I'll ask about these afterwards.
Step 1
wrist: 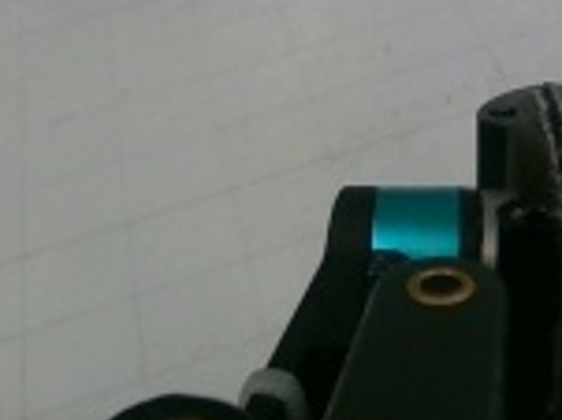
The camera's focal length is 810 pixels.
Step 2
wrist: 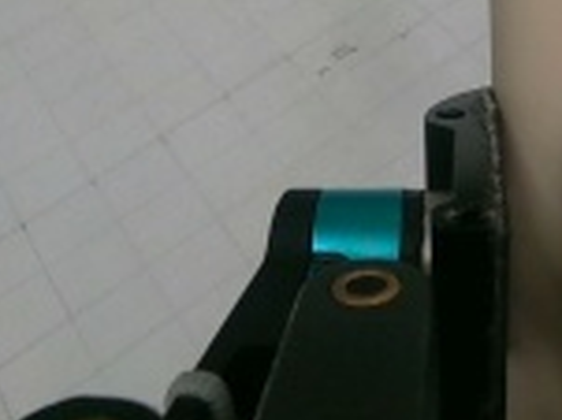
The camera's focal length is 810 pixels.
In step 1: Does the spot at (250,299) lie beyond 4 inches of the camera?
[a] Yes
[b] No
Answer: [a] Yes
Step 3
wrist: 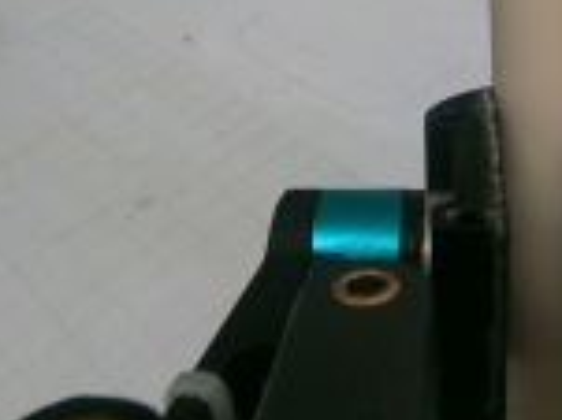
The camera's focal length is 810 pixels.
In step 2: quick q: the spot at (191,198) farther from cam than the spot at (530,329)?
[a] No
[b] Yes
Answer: [b] Yes
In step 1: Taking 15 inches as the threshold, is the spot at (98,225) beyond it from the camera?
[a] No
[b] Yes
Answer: [a] No
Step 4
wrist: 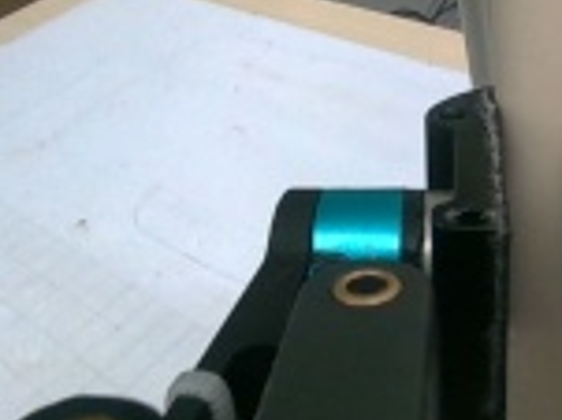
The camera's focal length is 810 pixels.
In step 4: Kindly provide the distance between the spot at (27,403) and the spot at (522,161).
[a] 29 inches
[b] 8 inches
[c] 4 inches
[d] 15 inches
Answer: [d] 15 inches
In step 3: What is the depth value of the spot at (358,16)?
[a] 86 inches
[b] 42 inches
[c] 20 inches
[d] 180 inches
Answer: [c] 20 inches
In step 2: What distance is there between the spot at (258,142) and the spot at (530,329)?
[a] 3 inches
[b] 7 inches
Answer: [b] 7 inches
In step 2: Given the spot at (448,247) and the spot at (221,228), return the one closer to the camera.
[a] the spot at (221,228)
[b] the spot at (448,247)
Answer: [b] the spot at (448,247)
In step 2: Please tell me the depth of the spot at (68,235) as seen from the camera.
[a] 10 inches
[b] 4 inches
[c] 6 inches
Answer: [a] 10 inches
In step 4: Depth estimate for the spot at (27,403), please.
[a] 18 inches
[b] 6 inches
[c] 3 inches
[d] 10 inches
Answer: [a] 18 inches
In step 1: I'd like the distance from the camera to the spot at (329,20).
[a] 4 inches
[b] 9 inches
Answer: [b] 9 inches
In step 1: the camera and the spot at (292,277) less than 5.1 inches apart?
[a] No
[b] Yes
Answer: [a] No
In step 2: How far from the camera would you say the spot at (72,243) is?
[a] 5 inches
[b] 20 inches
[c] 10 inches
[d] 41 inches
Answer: [c] 10 inches
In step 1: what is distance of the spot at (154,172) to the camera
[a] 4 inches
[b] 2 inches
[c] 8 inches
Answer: [c] 8 inches
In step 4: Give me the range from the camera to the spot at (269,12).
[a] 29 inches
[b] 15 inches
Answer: [a] 29 inches
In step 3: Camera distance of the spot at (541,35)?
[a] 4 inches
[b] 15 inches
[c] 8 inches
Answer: [a] 4 inches
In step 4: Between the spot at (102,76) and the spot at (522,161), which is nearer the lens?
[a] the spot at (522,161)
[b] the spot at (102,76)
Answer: [a] the spot at (522,161)
